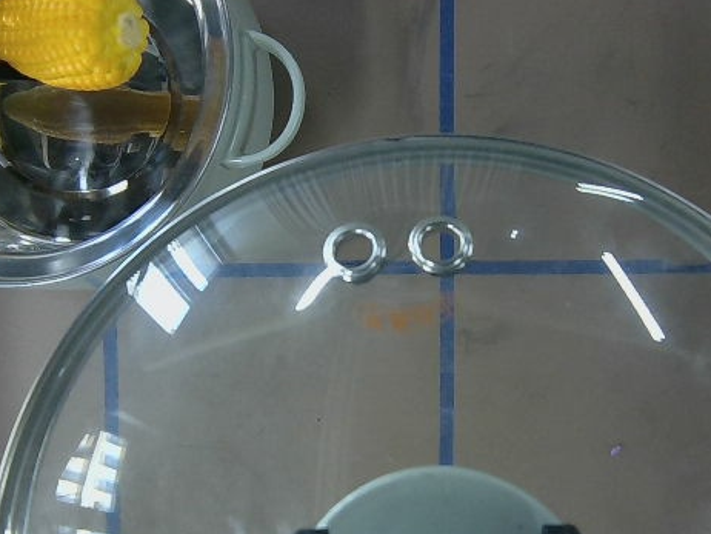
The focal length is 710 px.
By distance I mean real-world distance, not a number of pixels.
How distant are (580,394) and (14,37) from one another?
15.52 inches

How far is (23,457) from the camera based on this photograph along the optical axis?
7.90 inches

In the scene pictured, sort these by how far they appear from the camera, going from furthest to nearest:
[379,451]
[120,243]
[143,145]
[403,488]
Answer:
[379,451] → [143,145] → [120,243] → [403,488]

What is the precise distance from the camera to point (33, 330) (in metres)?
0.517

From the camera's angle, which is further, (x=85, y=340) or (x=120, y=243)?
(x=120, y=243)

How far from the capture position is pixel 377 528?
0.155m

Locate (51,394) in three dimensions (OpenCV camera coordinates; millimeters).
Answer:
(-86, 36, 205)

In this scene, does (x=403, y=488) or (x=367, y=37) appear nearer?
(x=403, y=488)

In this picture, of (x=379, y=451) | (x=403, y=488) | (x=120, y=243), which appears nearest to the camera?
(x=403, y=488)

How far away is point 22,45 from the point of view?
14.25 inches

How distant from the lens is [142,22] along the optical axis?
0.379 meters

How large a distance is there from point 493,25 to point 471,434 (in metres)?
0.283

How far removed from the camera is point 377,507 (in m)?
0.159

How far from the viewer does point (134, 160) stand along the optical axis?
456mm

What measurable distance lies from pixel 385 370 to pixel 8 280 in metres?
0.236

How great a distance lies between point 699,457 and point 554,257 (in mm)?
168

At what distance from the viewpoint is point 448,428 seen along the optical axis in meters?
0.488

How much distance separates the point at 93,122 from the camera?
45.2cm

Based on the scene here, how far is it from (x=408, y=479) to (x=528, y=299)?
325 millimetres

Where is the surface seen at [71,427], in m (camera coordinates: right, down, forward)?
(-0.083, 0.047, 0.211)

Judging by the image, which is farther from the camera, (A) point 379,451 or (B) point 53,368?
(A) point 379,451

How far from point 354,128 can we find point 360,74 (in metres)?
0.037

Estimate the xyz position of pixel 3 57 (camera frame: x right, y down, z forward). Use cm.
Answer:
(-17.5, -10.4, 36.7)
